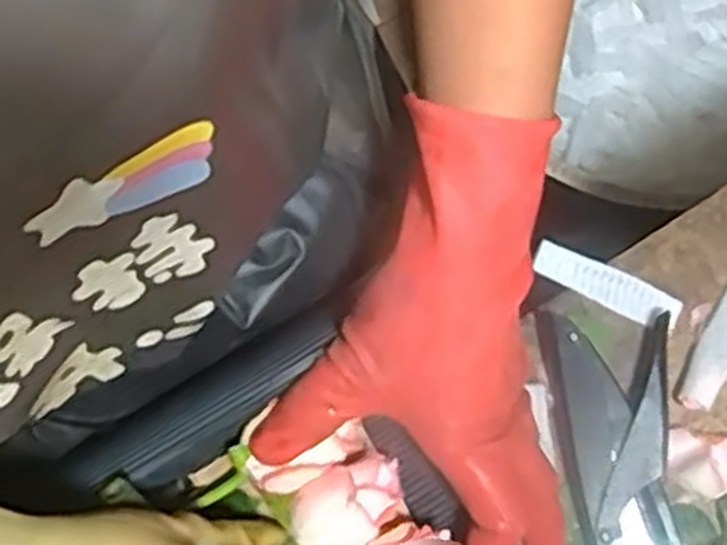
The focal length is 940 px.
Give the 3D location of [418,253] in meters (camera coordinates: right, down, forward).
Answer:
(0.022, -0.008, 0.367)

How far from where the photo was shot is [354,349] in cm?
38.2

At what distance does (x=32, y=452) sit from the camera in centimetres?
44.5

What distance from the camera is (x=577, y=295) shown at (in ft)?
1.85

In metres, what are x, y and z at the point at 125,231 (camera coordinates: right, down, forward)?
(-0.062, -0.012, 0.256)

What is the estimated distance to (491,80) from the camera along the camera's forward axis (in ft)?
1.13

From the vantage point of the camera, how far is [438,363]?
1.230 feet

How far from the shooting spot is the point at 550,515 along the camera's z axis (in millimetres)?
424

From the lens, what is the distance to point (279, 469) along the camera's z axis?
1.332 feet

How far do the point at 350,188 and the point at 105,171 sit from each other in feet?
0.71

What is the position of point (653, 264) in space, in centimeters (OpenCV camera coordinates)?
(18.0, -0.5, 56.9)

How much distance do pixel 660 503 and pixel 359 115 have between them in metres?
0.27

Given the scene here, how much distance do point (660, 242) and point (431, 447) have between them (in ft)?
0.84

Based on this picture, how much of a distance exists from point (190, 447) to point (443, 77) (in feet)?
0.61

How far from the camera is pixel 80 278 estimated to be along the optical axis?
0.26 meters

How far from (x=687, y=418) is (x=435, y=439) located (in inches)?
8.68

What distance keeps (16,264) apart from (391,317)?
167 millimetres

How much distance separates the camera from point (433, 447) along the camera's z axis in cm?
38.9
